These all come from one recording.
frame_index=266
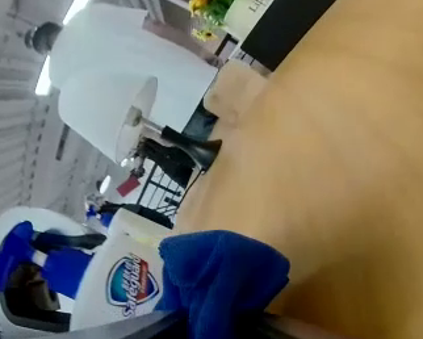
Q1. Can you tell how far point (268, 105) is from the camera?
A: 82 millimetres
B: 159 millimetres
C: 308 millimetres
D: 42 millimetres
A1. C: 308 millimetres

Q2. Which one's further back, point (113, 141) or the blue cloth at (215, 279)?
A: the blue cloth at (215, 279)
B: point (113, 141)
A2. B: point (113, 141)

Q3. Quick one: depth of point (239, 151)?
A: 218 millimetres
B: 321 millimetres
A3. B: 321 millimetres

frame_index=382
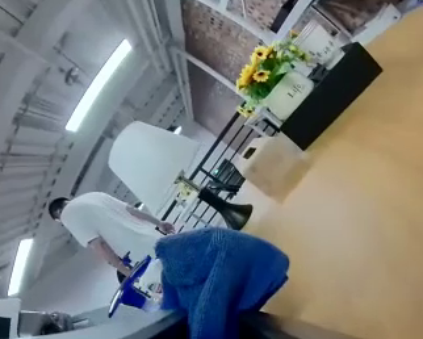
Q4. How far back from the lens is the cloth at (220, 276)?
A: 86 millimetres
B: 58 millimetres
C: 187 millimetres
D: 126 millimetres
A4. A: 86 millimetres

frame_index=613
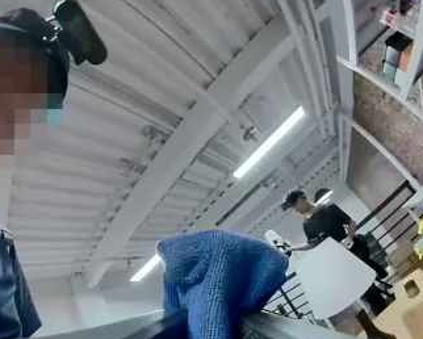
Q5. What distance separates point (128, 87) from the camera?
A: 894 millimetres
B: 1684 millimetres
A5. B: 1684 millimetres

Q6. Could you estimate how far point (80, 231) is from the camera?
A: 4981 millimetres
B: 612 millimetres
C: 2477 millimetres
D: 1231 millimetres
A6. C: 2477 millimetres

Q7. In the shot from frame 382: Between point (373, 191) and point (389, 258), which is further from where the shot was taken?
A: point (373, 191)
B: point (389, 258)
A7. A: point (373, 191)

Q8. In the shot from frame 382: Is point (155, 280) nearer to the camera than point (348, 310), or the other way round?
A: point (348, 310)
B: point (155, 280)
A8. A: point (348, 310)

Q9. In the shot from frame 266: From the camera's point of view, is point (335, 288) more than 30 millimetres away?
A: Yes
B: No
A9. A: Yes

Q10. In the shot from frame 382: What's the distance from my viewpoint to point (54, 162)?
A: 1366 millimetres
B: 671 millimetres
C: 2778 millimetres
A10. C: 2778 millimetres

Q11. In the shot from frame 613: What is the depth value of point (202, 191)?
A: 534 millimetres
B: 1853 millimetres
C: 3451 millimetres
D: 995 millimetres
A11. C: 3451 millimetres

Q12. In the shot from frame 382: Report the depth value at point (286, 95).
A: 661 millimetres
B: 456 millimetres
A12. B: 456 millimetres

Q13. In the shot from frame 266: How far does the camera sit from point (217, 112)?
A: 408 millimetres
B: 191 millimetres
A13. A: 408 millimetres

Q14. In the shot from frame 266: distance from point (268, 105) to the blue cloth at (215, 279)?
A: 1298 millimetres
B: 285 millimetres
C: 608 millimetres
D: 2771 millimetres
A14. B: 285 millimetres

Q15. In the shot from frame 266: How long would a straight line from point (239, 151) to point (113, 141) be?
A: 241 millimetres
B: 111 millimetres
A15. A: 241 millimetres

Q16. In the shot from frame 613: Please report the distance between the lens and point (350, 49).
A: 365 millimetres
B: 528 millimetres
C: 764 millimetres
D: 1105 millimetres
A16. D: 1105 millimetres

